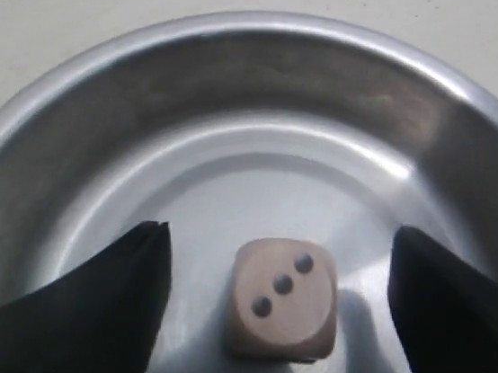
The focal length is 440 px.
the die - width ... 28 mm
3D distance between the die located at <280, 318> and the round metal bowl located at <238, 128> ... 82 mm
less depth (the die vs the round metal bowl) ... the die
